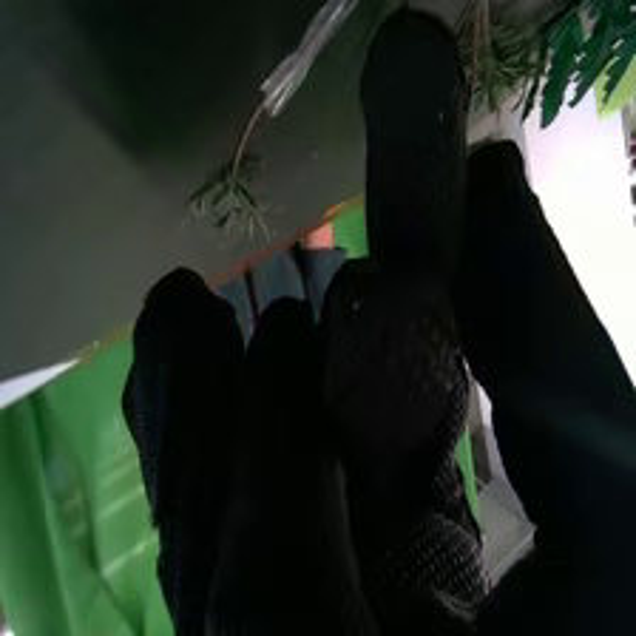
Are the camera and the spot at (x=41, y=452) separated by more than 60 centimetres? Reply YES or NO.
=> YES
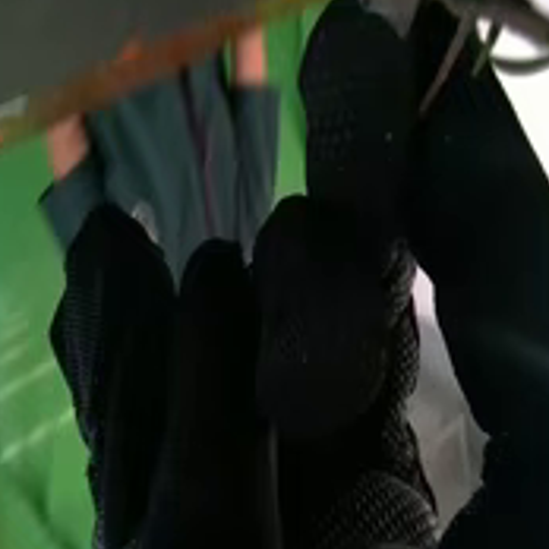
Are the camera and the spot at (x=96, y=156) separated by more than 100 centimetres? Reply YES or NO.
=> NO
